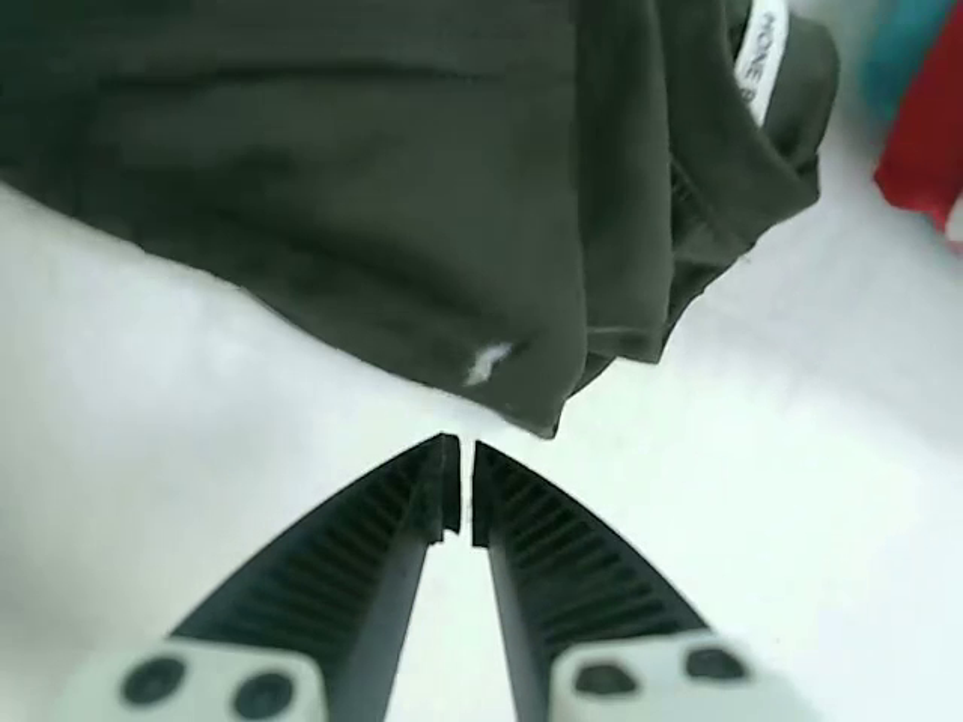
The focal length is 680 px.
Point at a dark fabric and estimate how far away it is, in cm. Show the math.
Location: (316, 131)
Opposite edges: (75, 218), (787, 218)
Apparent span = 787 - 75 = 712 px
True span ~ 17.2 cm
Depth = focal length * true span / apparent span = 680 * 17.2 / 712 = 16.4 cm
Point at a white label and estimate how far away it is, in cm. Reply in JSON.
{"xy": [768, 33], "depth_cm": 15.5}
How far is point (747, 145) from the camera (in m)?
0.154
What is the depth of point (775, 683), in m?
0.072
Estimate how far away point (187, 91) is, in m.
0.158
